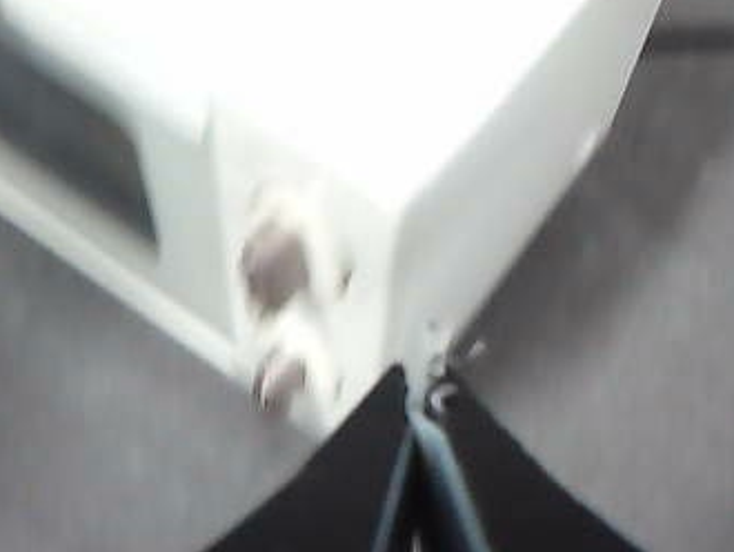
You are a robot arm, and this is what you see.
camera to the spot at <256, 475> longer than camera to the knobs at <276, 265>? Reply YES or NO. YES.
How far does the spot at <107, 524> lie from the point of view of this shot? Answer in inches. Looks like 16.0 in.
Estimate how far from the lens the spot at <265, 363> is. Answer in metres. It's roughly 0.343 m from the lens.
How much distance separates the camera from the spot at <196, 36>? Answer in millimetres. Roughly 263 mm from the viewpoint.
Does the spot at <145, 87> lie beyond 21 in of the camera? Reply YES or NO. NO.
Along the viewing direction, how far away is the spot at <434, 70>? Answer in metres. Approximately 0.263 m.
